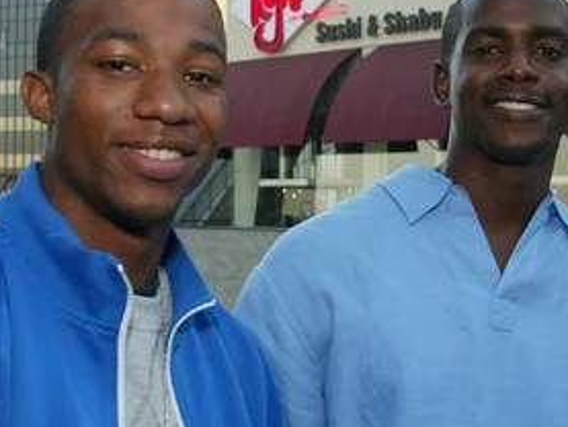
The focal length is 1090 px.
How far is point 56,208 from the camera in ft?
6.19

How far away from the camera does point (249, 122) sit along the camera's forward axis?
21.6 metres

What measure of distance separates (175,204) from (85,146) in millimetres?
181

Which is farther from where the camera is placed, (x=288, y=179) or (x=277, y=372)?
(x=288, y=179)

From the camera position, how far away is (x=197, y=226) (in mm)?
20845

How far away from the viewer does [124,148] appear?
6.13 ft

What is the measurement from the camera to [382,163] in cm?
2139

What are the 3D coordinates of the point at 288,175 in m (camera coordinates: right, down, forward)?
(0.09, -0.80, 23.04)

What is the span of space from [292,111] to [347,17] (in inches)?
85.8

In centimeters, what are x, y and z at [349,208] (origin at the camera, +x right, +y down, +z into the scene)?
(15, -1, 240)

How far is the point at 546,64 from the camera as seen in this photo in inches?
95.0

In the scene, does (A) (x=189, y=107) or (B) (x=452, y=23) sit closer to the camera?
(A) (x=189, y=107)

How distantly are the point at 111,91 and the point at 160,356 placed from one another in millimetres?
459

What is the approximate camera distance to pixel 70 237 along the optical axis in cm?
173

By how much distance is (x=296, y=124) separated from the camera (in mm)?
20757

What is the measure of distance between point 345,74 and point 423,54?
2.11 meters

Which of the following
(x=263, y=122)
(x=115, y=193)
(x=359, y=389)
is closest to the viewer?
(x=115, y=193)

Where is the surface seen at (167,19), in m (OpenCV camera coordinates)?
(-0.20, -0.33, 1.90)

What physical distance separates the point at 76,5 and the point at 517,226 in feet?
3.67

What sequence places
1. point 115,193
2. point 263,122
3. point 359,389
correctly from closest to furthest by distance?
point 115,193
point 359,389
point 263,122

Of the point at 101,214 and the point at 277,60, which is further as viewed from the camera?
the point at 277,60

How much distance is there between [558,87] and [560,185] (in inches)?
647

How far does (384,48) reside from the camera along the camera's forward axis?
20326 millimetres
